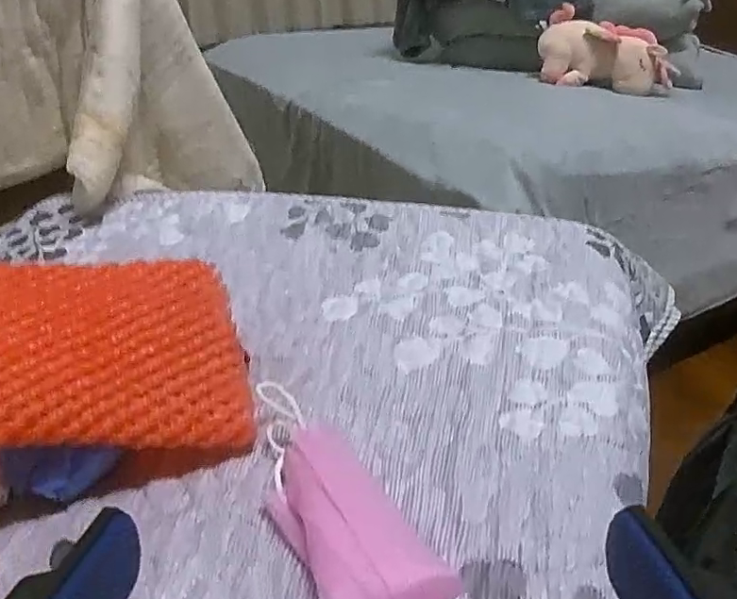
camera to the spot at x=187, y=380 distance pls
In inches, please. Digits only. 9.4
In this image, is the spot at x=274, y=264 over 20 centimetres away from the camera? yes
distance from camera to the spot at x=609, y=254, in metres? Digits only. 0.381
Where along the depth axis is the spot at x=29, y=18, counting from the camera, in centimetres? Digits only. 46.5
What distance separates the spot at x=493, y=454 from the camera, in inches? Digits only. 9.3
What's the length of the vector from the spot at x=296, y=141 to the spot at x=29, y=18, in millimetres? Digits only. 729
